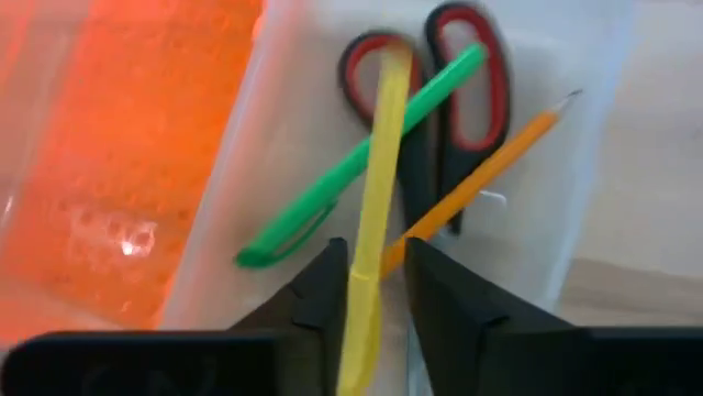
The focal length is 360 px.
Query: In a list sorted by increasing x-coordinate, would an object exactly at the image centre come after or before the orange pencil at x=516, y=146?
(A) after
(B) before
Result: B
Query: If a cloth is pulled across the picture starting from the right edge, which gets covered first: the green pen at x=313, y=204 or the orange pencil at x=516, y=146?
(A) the orange pencil
(B) the green pen
Result: A
